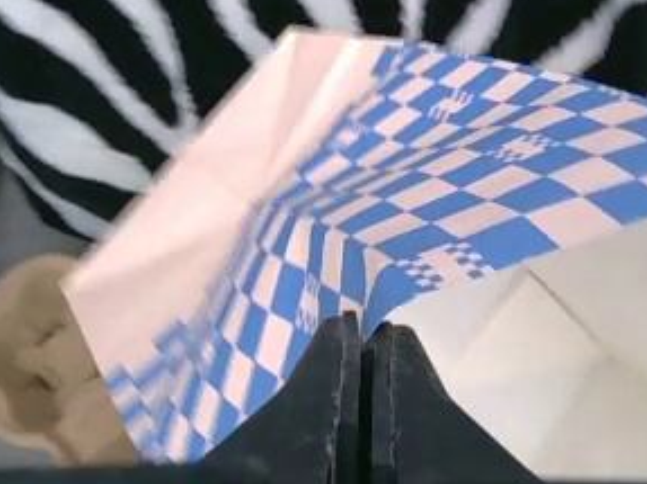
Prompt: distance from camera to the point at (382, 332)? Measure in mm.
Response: Estimated at 134 mm.

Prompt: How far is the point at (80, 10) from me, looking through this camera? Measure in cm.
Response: 45.6 cm.

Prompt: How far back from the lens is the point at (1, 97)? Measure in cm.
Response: It's about 53.0 cm away.

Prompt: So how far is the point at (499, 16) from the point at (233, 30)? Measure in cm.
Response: Around 12.9 cm.

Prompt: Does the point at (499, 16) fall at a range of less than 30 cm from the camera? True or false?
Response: False.

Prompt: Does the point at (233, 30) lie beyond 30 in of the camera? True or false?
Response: False.

